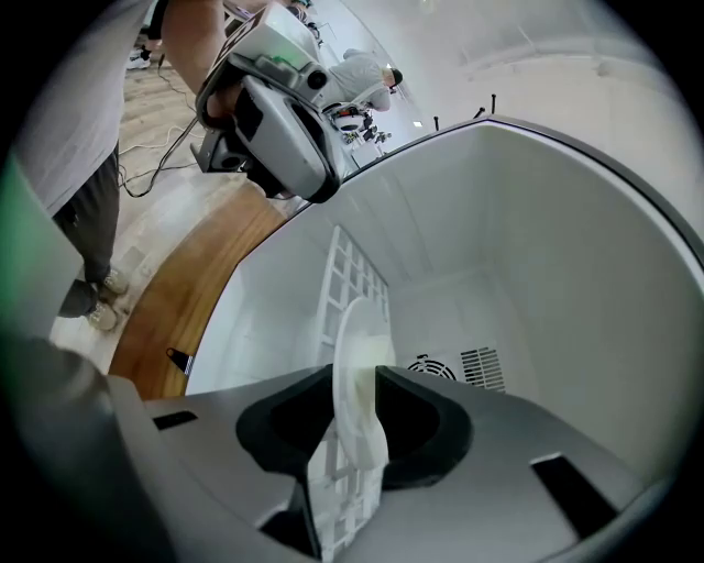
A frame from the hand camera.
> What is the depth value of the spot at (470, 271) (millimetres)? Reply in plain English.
The distance between the lens and the spot at (470, 271) is 245 mm.
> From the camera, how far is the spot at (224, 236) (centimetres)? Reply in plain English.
The camera sees the spot at (224, 236) at a depth of 33.1 cm.
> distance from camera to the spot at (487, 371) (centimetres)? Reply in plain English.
The spot at (487, 371) lies at roughly 16.5 cm from the camera.
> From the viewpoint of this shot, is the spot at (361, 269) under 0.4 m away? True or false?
True.
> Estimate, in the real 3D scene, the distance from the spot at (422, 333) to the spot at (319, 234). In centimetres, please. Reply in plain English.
The actual distance between the spot at (422, 333) and the spot at (319, 234) is close to 21.3 cm.
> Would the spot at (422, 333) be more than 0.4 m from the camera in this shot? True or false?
False.
